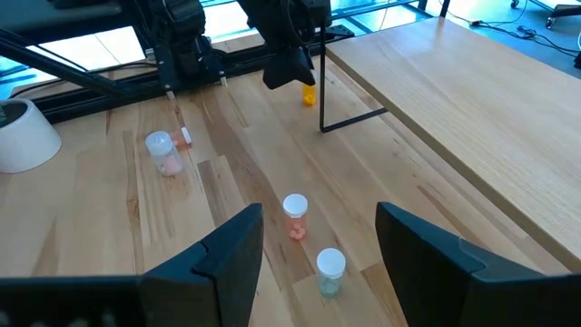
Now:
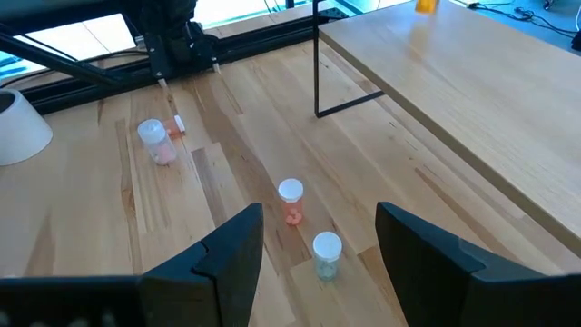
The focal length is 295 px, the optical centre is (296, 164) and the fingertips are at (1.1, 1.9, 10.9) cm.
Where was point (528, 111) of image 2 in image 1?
[530, 133]
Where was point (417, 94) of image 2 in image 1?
[420, 113]
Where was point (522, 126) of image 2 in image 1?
[524, 148]
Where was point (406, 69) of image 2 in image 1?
[409, 88]
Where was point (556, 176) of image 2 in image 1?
[558, 199]
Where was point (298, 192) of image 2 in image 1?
[303, 207]
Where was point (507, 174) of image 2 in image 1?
[510, 196]
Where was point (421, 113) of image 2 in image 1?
[422, 130]
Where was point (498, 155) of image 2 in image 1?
[501, 176]
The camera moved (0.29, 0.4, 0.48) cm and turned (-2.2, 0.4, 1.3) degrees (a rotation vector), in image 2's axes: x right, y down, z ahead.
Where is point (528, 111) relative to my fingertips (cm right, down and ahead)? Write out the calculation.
In image 1: (530, 133)
Lens distortion: small
Without the rotation = (530, 133) rotated by (2.2, -0.4, -1.3) degrees = (527, 116)
Parallax in y = 116 - 111 = 5 px, too small to triangulate
Depth ≈ 24.8 cm
Right of the camera ≈ 19.7 cm
Down from the camera ≈ -4.5 cm
From the fingertips = (right, down, depth) - fingertips = (19.7, -4.5, 24.8) - (1.1, 1.9, 10.9) = (18.6, -6.4, 13.9) cm
Between the fingers? no
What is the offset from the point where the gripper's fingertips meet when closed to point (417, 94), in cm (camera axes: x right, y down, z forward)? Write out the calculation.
In image 1: (420, 113)
Lens distortion: small
Without the rotation = (420, 113) rotated by (2.2, -0.4, -1.3) degrees = (417, 99)
Parallax in y = 99 - 94 = 5 px, too small to triangulate
Depth ≈ 27.1 cm
Right of the camera = (x - centre x) · depth / focal length = (417 - 296) · 27.1 / 295 = 11.1 cm
Down from the camera = (y - centre y) · depth / focal length = (94 - 164) · 27.1 / 295 = -6.4 cm
From the fingertips = (right, down, depth) - fingertips = (11.1, -6.4, 27.1) - (1.1, 1.9, 10.9) = (10.0, -8.3, 16.2) cm
Between the fingers? no
